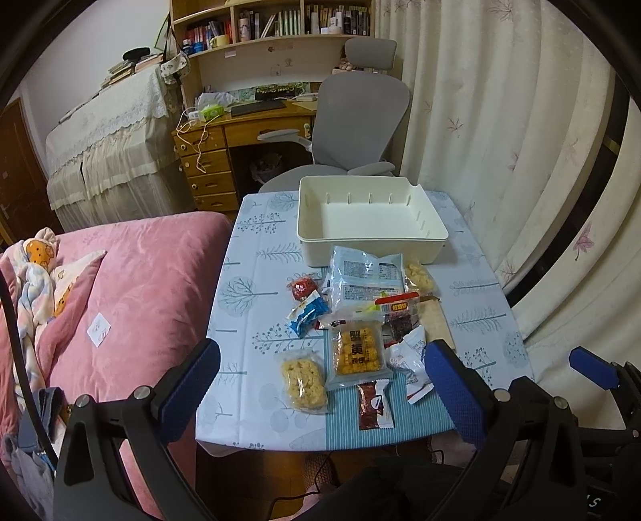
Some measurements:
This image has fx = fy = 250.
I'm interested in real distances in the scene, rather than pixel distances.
distance from the spot at pixel column 369, row 457 to the spot at pixel column 203, row 334 is roughly 79.1 centimetres
Depth comparison of the spot at pixel column 418, row 448 and the spot at pixel column 237, row 211: the farther is the spot at pixel column 237, row 211.
Out of the spot at pixel column 340, row 280 and the spot at pixel column 203, row 334, the one further from the camera is the spot at pixel column 203, row 334.
The spot at pixel column 369, row 457 is at a depth of 77.4 centimetres.
The direct distance between the spot at pixel column 340, row 280 and the spot at pixel column 418, row 448 works out to 86.7 centimetres.
